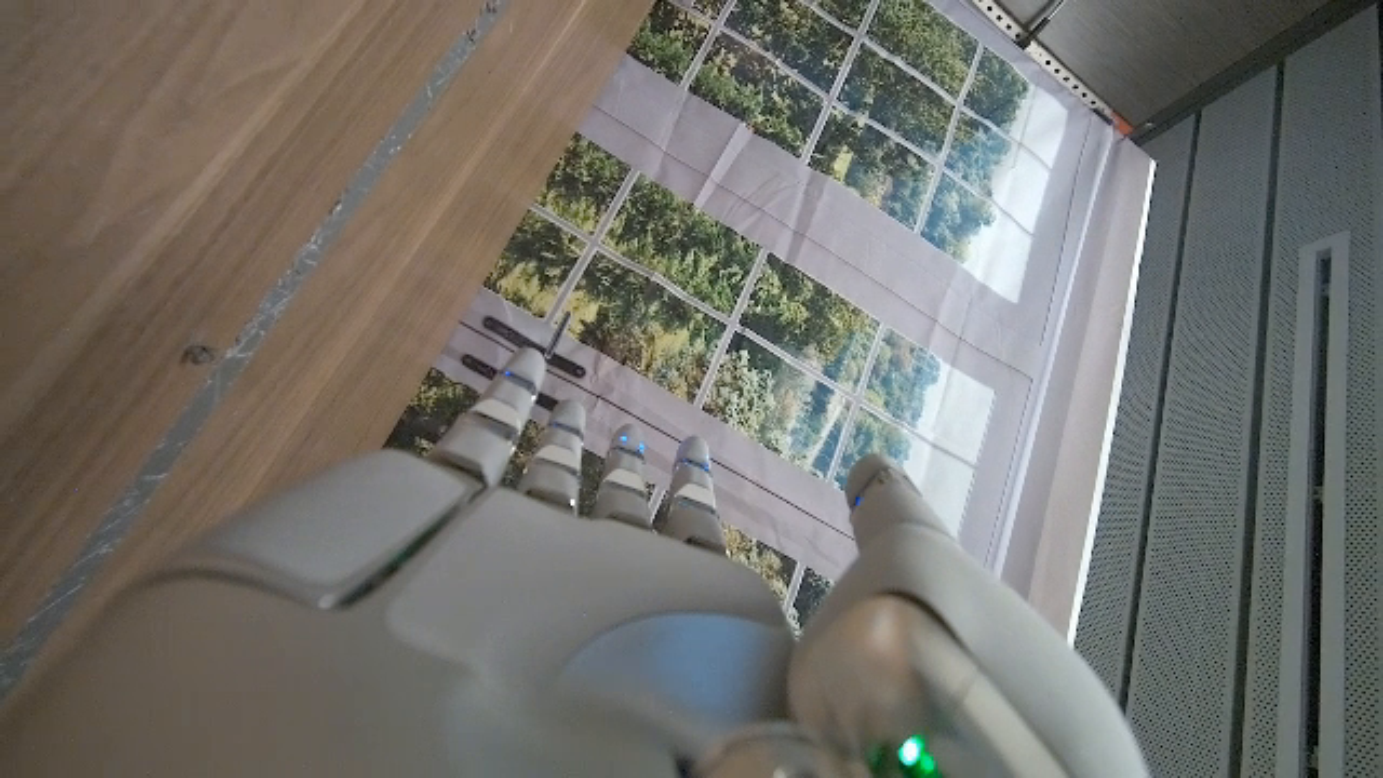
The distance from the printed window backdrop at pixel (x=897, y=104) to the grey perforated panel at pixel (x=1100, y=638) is 129.0 centimetres.
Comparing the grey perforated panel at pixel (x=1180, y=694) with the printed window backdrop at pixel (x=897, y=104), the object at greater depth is the grey perforated panel.
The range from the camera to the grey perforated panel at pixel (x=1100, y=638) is 121.6 centimetres.
